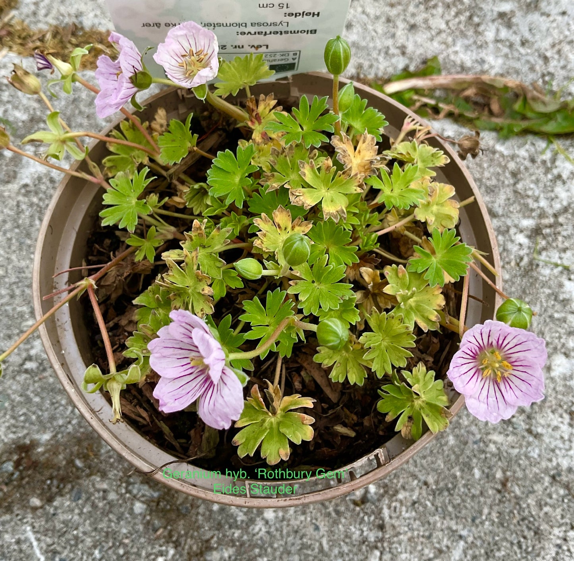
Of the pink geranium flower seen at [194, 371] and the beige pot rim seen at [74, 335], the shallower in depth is the pink geranium flower.
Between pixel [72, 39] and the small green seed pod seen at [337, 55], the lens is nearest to the small green seed pod seen at [337, 55].
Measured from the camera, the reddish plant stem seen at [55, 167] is two hundred sixteen millimetres away.
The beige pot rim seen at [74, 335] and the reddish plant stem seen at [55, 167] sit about forty-nine millimetres from each other.
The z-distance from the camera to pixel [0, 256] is two hundred eighty-six millimetres.
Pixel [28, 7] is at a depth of three hundred nine millimetres.
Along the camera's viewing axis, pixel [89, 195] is two hundred thirty-nine millimetres out.
